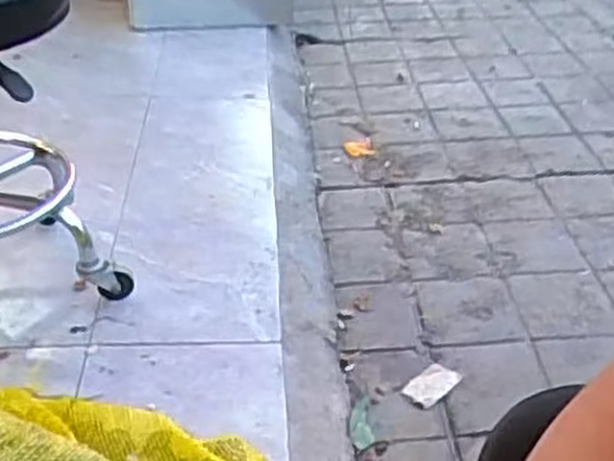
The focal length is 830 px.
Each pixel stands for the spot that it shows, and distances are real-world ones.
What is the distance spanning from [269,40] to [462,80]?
1.669ft

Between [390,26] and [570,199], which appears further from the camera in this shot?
[390,26]

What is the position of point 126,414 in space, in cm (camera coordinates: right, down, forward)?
(-17.8, 18.3, 85.6)

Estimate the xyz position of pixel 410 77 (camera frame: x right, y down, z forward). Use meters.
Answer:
(0.225, -0.332, 1.789)

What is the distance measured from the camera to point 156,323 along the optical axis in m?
1.066

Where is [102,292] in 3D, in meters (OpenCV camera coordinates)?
(-0.255, 0.077, 1.072)

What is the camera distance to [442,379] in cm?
103.3

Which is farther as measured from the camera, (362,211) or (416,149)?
(416,149)

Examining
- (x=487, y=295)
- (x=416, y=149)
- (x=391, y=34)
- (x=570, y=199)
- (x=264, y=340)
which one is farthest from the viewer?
(x=391, y=34)

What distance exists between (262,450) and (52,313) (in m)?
0.349

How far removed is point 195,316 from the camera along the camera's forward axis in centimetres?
107.2

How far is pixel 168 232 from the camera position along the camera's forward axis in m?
1.240

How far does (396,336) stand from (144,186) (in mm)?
479

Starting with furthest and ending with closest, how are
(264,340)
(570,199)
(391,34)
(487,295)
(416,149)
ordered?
(391,34) → (416,149) → (570,199) → (487,295) → (264,340)

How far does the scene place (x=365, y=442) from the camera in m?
0.955

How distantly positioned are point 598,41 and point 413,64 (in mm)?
410

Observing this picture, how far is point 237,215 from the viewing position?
1.276 metres

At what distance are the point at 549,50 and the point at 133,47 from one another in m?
0.911

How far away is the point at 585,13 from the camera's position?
1905 millimetres

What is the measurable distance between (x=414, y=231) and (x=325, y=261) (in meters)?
0.160

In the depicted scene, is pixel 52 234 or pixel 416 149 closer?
pixel 52 234

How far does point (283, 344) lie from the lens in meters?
1.034

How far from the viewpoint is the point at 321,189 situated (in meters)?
1.429
